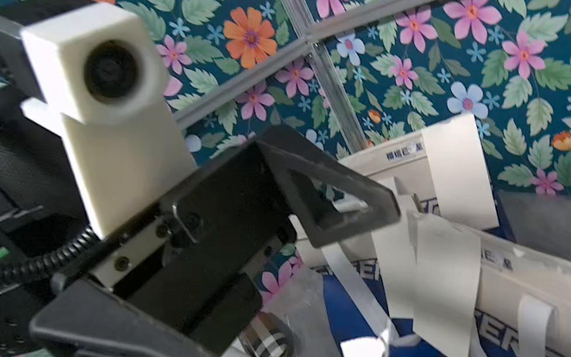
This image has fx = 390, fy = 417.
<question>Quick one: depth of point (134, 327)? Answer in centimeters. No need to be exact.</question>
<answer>approximately 15 centimeters</answer>
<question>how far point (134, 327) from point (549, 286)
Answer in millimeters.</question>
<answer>approximately 257 millimeters</answer>
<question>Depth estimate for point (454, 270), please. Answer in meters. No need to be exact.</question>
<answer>approximately 0.33 meters</answer>
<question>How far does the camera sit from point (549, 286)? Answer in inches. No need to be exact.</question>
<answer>approximately 10 inches</answer>
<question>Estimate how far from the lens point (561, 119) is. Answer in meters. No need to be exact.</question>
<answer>approximately 0.59 meters</answer>
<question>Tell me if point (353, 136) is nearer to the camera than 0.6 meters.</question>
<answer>no</answer>
